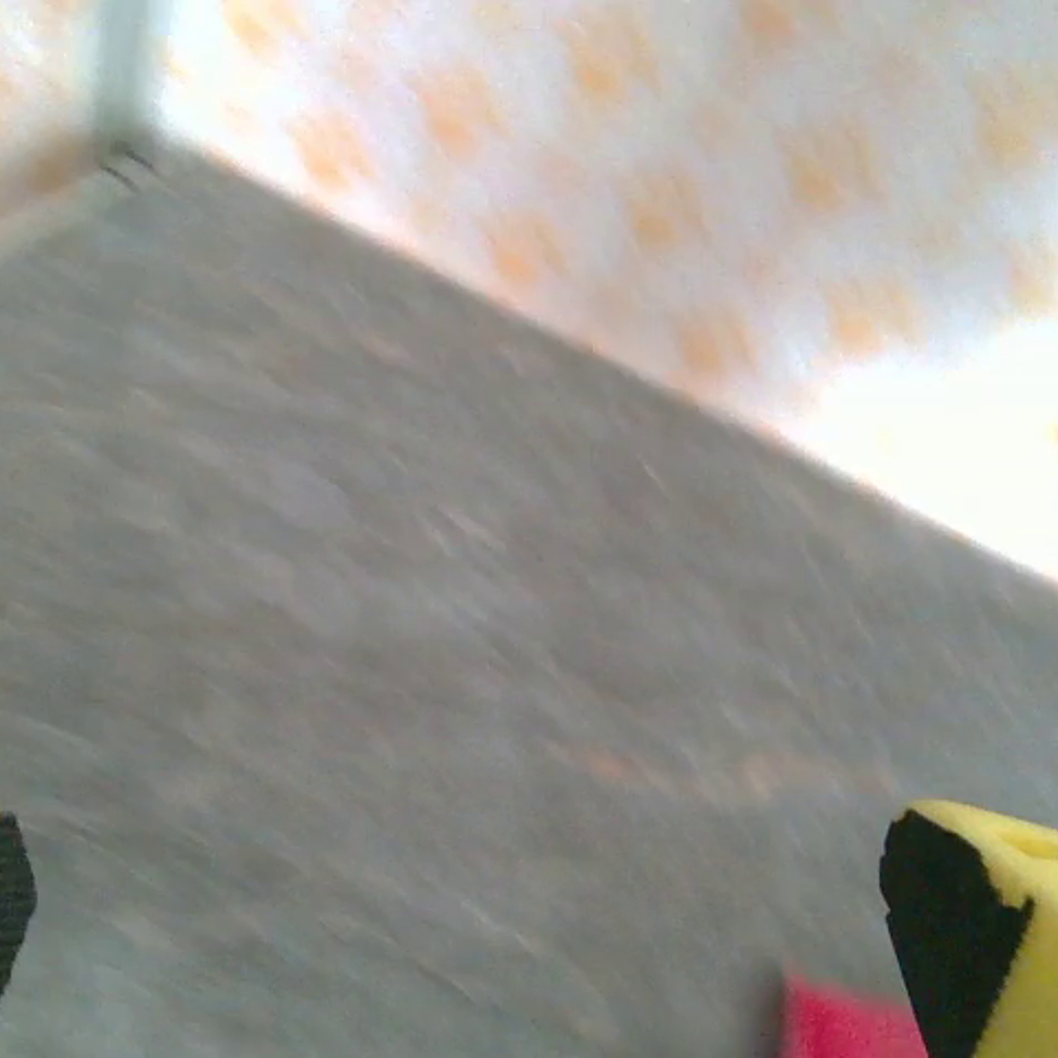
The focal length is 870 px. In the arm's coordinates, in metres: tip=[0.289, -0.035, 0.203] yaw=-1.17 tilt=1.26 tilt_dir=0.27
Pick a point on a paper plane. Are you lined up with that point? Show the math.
Paper plane: pixel (847, 1028)
Where the gripper would land if lowered straight down: below the image
Offset right in the image: about 0.211 m
Offset up in the image: about 0.047 m
Image right, in the arm's axes = (cos(yaw), sin(yaw)) = (cos(-1.17), sin(-1.17)) = (0.390, -0.921)
Image up, in the arm's axes = (-sin(yaw), cos(yaw)) = (0.921, 0.390)
Move = offset right * image right + offset up * image up = 0.211 * (0.390, -0.921) + 0.047 * (0.921, 0.390) = (0.126, -0.176) m
New position = tip + move = (0.289, -0.035) + (0.126, -0.176) = (0.415, -0.211) m
Distance to move = sqrt(0.126^2 + (-0.176)^2) = 0.216 m
Lined up (within 0.02 m)? 0.216 >= 0.02, so no
